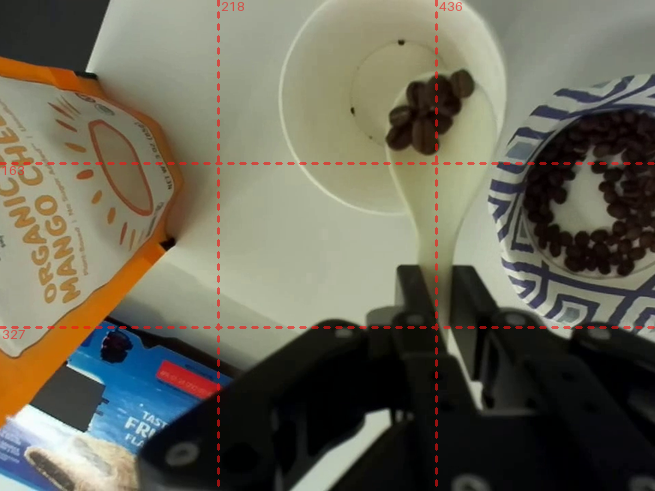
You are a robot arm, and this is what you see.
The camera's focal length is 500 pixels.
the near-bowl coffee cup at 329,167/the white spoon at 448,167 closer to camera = white spoon
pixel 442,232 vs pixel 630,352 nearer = pixel 630,352
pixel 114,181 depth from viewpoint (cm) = 26.8
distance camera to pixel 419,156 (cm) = 17.5
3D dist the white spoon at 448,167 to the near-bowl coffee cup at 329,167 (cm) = 6.1
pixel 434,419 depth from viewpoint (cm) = 8.4
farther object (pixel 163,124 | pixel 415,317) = pixel 163,124
